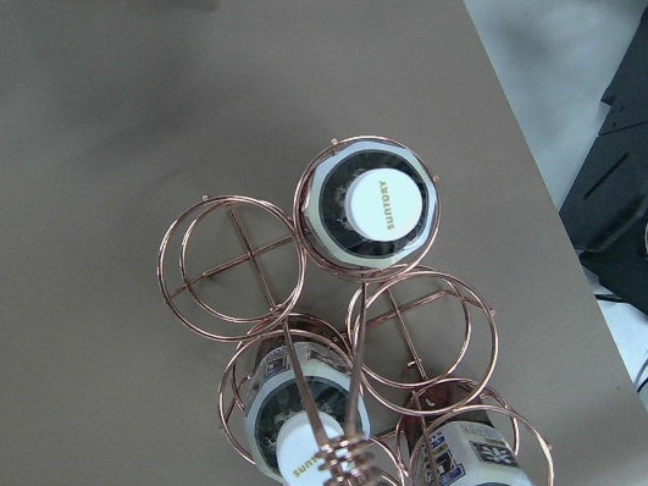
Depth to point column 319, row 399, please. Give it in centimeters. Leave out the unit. 30.3
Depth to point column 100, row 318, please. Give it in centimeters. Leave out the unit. 44.8
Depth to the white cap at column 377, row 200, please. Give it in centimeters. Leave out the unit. 26.7
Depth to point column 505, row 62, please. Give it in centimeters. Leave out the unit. 54.0
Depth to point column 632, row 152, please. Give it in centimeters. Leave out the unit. 44.3
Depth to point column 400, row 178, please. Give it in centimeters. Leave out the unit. 26.6
